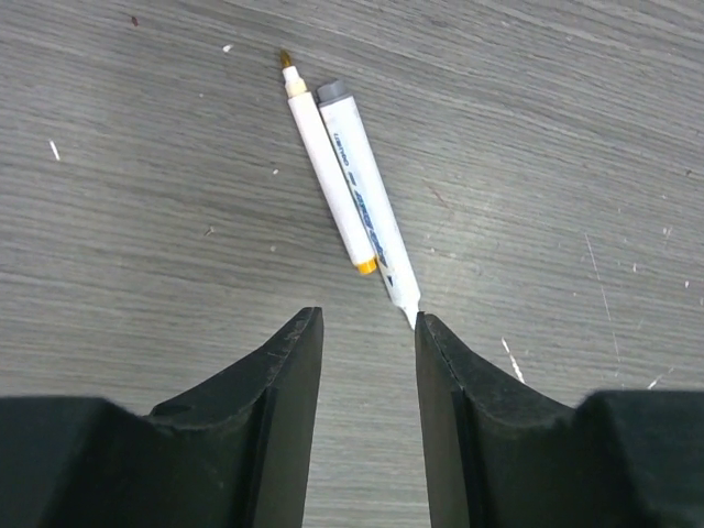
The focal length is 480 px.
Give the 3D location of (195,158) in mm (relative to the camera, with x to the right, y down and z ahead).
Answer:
(-57, -38, 177)

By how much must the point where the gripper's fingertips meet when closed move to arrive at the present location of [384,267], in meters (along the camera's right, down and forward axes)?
(0.009, -0.017, 0.045)

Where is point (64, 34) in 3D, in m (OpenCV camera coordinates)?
(-0.094, -0.075, 0.159)

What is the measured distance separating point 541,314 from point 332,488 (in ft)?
0.43

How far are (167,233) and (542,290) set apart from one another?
0.16 metres

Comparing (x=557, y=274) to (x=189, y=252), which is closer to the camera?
(x=189, y=252)

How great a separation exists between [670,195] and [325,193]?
0.531 feet

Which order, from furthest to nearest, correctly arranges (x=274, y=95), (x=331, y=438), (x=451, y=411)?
(x=331, y=438) → (x=274, y=95) → (x=451, y=411)

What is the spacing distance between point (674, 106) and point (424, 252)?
0.422 ft

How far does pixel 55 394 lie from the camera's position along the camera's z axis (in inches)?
7.87

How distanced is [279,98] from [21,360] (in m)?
0.14

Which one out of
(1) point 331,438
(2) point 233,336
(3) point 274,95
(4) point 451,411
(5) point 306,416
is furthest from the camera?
(1) point 331,438

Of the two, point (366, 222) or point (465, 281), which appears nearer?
point (366, 222)

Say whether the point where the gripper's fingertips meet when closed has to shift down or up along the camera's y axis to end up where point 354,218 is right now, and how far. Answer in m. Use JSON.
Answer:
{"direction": "up", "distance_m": 0.036}

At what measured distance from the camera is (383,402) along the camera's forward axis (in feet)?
0.72

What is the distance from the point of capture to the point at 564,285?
0.22 meters

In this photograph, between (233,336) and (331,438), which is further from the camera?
(331,438)

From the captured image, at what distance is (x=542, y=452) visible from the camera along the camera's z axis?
0.04 metres

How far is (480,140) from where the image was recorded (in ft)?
0.63

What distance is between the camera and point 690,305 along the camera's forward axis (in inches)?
9.24

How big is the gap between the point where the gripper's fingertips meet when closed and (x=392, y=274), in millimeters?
49

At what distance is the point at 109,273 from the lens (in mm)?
183

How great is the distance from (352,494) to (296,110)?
0.593 feet

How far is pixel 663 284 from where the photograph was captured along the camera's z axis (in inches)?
8.98

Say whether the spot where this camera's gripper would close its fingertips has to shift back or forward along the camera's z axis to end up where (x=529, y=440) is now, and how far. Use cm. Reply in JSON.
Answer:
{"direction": "back", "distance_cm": 10.6}

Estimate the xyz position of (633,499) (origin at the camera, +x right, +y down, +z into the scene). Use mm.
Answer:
(18, 15, 29)

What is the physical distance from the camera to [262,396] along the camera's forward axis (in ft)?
0.27
